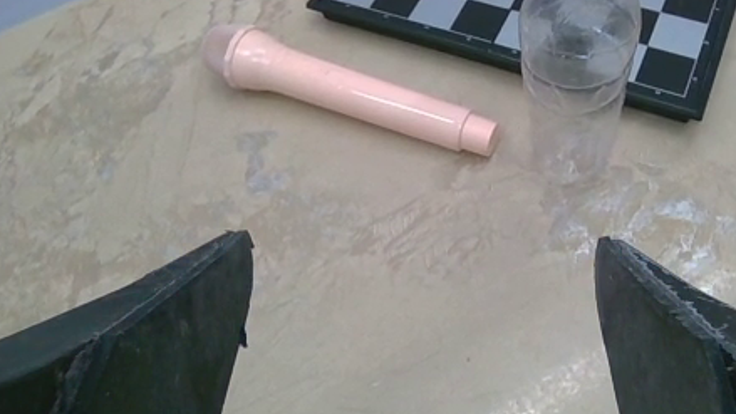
Question: Would the fingertips overshoot the bottle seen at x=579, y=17 if the gripper advanced 12 cm? Yes or no?
Answer: no

Question: In the photo, do the fingertips sit to the right or to the left of the bottle?
Answer: left

